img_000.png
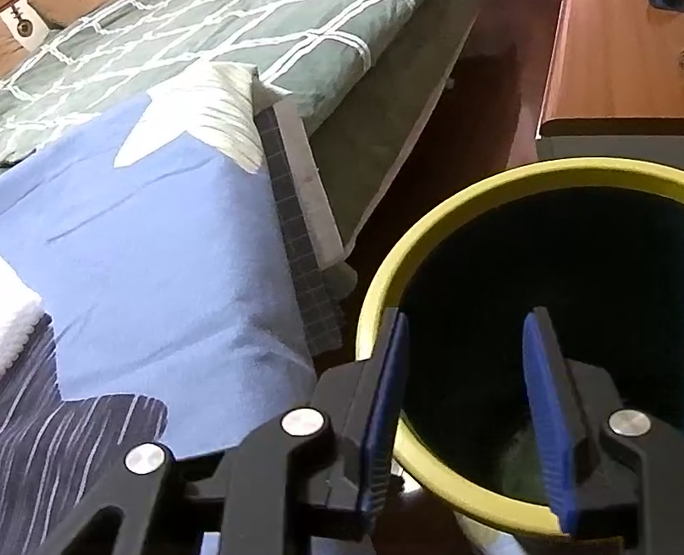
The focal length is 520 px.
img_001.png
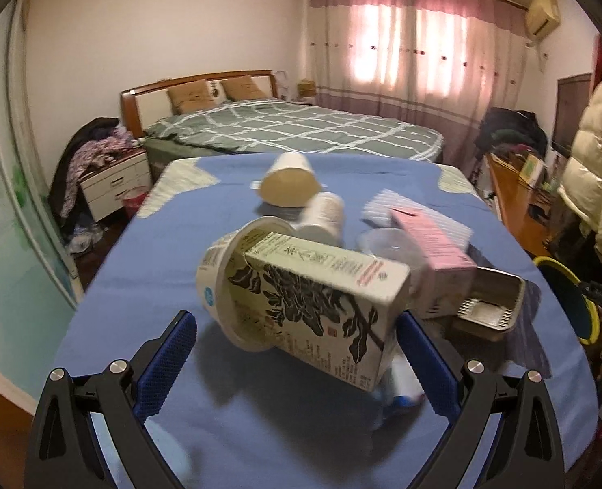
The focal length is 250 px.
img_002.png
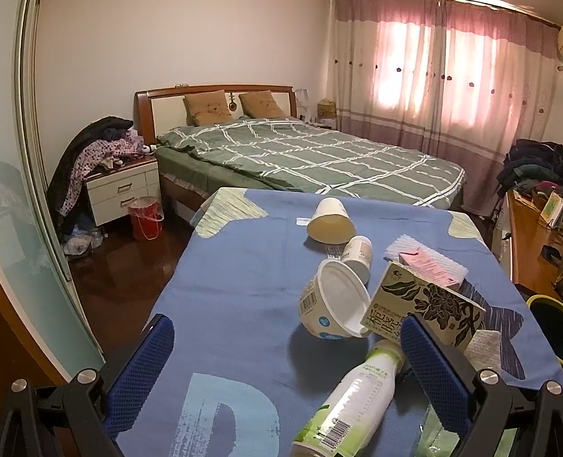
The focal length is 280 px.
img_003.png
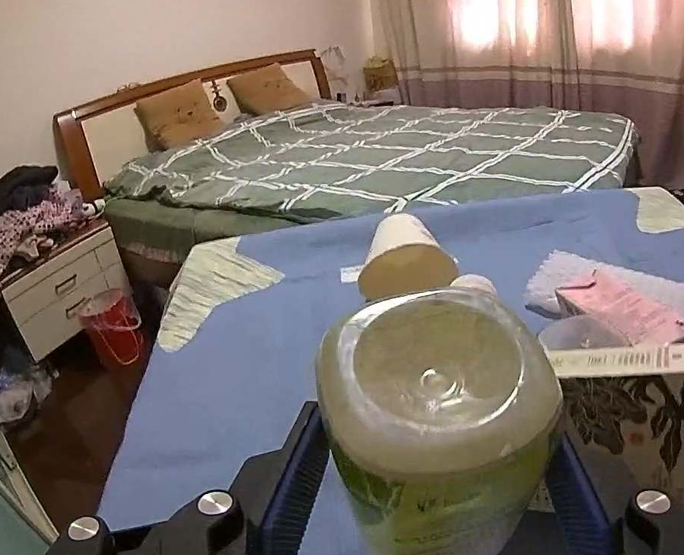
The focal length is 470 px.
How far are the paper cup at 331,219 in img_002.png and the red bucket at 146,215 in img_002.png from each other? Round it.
roughly 172 cm
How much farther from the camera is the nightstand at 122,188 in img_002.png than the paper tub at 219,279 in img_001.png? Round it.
168 cm
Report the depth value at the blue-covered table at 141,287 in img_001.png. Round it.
roughly 22 cm
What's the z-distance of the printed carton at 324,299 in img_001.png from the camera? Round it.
roughly 11 cm
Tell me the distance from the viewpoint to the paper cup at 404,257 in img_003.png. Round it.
roughly 39 cm
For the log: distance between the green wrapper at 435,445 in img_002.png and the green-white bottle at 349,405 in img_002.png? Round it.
roughly 10 cm
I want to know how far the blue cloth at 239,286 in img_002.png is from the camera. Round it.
roughly 39 cm
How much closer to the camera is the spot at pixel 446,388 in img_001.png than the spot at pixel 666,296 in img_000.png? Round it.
25 cm
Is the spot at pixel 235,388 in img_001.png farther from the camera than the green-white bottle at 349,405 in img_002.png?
no
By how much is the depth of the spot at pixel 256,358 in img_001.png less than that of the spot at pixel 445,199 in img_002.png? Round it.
118 cm
